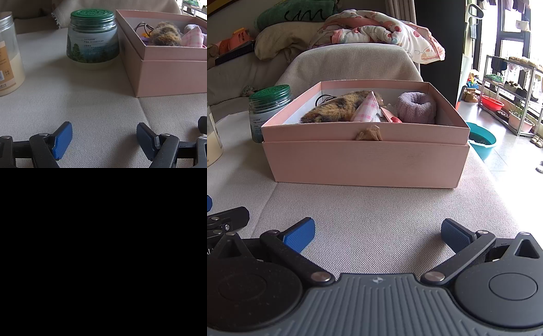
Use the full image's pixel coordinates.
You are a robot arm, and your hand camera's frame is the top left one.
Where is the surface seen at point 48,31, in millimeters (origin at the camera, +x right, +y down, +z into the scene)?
(-140, -135, 413)

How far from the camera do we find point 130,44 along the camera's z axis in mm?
219

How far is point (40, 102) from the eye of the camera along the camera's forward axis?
7.87 inches

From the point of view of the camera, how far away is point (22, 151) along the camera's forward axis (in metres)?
0.087

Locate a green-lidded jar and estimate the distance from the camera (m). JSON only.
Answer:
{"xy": [91, 40], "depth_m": 0.229}

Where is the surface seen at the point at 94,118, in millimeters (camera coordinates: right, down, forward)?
(-9, 36, 181)

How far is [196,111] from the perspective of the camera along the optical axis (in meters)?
0.187

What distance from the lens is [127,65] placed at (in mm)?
241

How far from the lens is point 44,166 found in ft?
0.217

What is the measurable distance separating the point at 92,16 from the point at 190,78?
15.2 centimetres

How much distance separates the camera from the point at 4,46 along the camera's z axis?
182 millimetres

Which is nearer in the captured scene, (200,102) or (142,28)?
(200,102)

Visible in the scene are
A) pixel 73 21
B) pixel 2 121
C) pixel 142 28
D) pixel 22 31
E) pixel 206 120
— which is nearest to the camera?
pixel 206 120

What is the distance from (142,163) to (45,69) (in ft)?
0.655

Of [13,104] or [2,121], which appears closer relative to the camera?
[2,121]

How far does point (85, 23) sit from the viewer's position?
22.3 cm

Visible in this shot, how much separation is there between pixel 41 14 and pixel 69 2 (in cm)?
62.7

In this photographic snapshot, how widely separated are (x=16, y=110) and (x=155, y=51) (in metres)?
0.172
